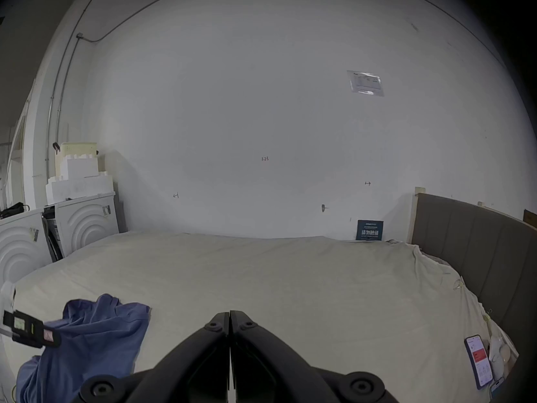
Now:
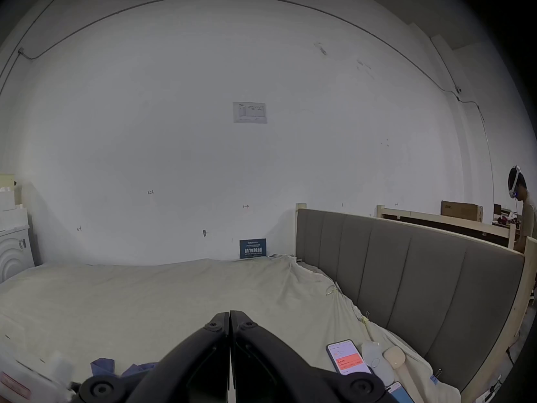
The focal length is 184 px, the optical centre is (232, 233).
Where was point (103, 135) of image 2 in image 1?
[204, 99]
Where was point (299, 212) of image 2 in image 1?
[419, 197]
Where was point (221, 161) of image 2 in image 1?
[343, 131]
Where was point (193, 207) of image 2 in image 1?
[313, 179]
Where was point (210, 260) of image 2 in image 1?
[327, 238]
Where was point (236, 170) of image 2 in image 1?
[359, 143]
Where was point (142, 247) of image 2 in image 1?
[251, 218]
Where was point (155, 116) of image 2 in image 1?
[264, 79]
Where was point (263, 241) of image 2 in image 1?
[381, 224]
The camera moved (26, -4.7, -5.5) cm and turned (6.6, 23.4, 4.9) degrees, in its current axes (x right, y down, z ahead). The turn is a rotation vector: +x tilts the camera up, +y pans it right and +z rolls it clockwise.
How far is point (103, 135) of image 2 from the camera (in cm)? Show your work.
Same point in image 1: (204, 99)
Lens distortion: too large to triangulate
Depth by eye ≈ 97.5 cm
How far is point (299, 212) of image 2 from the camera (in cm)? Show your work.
Same point in image 1: (419, 197)
Lens distortion: too large to triangulate
Depth by eye ≈ 105.8 cm
